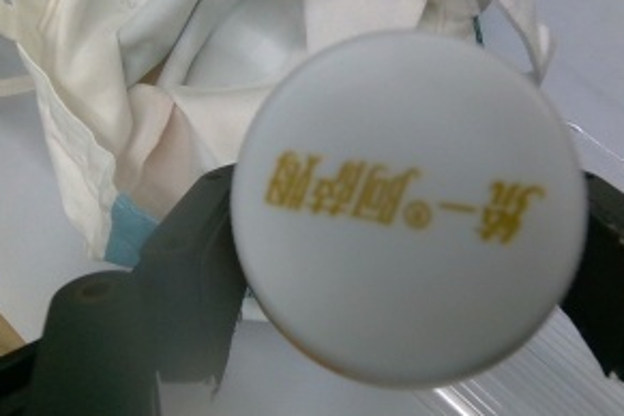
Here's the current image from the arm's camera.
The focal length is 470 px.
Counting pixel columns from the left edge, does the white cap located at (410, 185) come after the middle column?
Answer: yes
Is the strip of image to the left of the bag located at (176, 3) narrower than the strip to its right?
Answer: yes
